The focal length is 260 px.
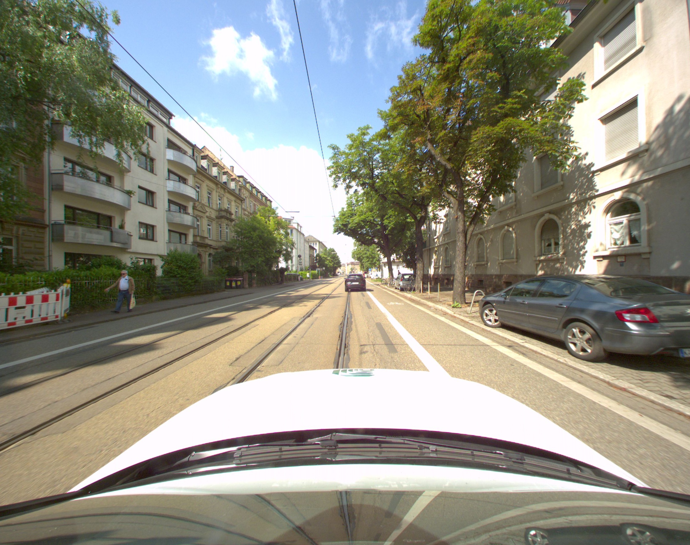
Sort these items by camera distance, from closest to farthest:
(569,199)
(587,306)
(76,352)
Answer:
1. (587,306)
2. (76,352)
3. (569,199)

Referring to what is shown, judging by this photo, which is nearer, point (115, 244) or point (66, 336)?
point (66, 336)

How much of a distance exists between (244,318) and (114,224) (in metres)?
17.4

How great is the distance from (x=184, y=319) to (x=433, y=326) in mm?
8449

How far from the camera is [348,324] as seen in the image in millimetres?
7856

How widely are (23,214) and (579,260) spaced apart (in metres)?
22.0

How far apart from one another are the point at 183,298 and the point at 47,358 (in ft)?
41.9

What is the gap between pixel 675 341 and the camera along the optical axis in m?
3.68

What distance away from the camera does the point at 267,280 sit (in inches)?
1368

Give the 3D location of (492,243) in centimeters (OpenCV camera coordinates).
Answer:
(888, -169, 1608)

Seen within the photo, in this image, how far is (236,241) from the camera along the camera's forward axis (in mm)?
32940

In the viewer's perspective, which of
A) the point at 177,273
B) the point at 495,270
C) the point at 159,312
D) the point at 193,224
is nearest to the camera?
the point at 159,312

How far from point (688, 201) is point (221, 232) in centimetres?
3867

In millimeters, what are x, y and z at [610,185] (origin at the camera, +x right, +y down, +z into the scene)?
(8721, -2815, 8642)

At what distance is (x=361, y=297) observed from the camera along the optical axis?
654 inches

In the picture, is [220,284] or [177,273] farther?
[220,284]

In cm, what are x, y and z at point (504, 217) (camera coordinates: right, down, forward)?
(885, -302, 1483)

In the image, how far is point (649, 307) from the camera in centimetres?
382

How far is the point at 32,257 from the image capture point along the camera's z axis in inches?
548

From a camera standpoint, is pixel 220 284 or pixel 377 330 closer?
pixel 377 330

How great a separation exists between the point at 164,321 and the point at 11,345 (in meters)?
3.25

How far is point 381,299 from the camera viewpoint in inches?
614

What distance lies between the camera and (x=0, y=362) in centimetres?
483
